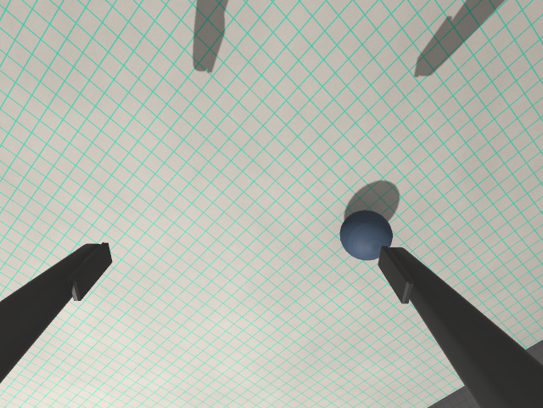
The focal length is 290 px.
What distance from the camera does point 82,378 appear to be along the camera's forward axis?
0.22m

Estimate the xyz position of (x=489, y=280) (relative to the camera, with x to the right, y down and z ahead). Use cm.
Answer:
(14.2, 5.0, 19.3)

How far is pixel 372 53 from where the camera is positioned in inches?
5.55

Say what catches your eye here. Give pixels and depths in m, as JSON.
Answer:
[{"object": "ball", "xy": [366, 235], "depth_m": 0.149}]

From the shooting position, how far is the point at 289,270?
186 mm

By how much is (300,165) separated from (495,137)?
103 millimetres

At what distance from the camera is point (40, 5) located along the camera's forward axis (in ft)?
0.42

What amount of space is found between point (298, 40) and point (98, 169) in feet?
0.40

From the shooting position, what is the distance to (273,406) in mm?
234

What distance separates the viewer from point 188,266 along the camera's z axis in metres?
0.18

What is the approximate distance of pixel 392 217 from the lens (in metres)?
0.17

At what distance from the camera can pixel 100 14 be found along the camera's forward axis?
0.13 m

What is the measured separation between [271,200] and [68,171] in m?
0.11

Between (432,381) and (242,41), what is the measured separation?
268 millimetres

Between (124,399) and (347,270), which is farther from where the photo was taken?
(124,399)

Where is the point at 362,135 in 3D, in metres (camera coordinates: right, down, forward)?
(0.048, -0.036, 0.155)
